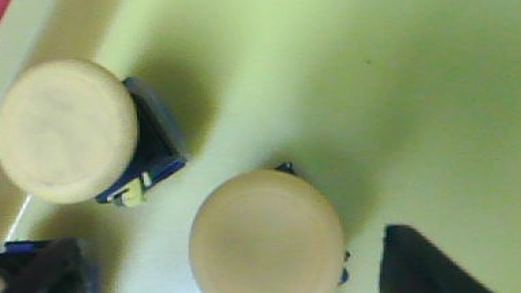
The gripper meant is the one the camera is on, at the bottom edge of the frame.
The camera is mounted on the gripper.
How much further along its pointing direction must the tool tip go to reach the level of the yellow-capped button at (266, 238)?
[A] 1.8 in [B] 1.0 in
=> A
